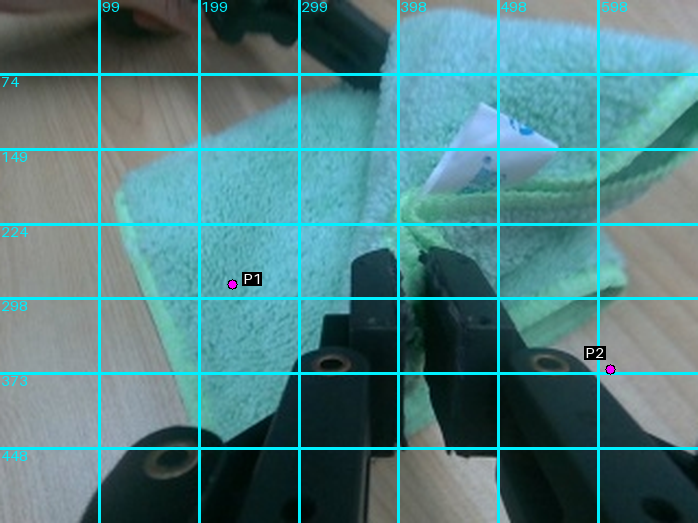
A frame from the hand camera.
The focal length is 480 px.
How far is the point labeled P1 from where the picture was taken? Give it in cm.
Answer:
15.3
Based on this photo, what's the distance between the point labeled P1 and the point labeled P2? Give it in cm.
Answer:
11.6
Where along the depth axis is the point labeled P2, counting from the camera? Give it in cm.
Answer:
13.2
